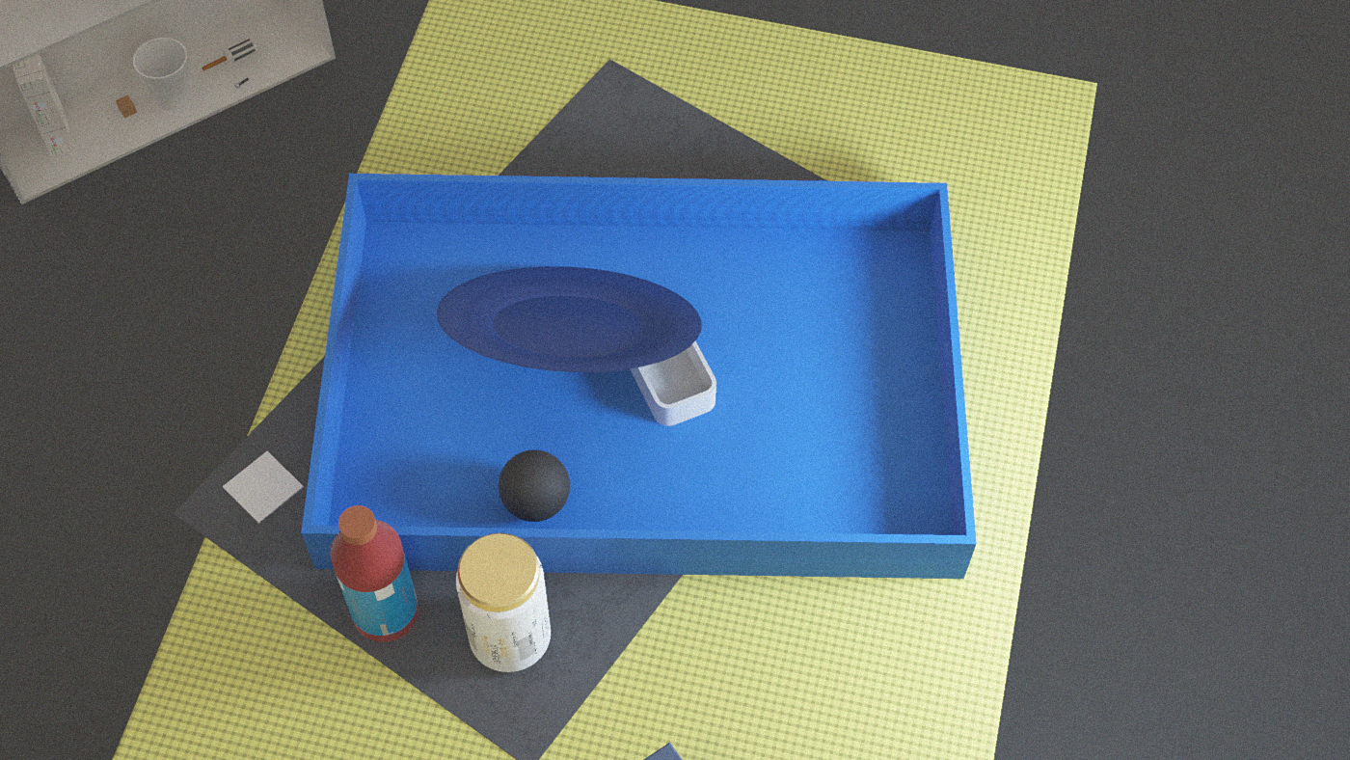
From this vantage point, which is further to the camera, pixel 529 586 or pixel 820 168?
pixel 820 168

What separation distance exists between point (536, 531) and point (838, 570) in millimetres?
280

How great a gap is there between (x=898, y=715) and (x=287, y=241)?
5.075 ft

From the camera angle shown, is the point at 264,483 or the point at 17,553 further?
the point at 17,553

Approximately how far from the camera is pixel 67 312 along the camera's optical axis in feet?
8.93

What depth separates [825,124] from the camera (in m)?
1.92

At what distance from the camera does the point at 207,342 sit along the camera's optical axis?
8.844 feet

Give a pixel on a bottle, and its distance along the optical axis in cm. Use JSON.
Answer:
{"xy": [373, 576], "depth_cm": 149.5}

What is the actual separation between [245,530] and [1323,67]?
2111 millimetres

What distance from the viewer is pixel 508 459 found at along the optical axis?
1.70 metres

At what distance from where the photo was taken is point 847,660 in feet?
5.26

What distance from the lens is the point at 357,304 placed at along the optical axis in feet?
5.87

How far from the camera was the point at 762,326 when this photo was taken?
1781 mm

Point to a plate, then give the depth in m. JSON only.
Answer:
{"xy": [569, 319], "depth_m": 1.718}

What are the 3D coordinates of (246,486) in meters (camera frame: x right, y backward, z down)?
(-0.406, -1.684, 0.101)

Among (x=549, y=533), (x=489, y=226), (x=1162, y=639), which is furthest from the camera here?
(x=1162, y=639)

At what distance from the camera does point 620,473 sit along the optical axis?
66.71 inches

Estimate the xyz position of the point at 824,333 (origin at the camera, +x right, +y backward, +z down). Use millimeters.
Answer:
(150, -1778, -47)

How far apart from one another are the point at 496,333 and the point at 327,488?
21.3cm
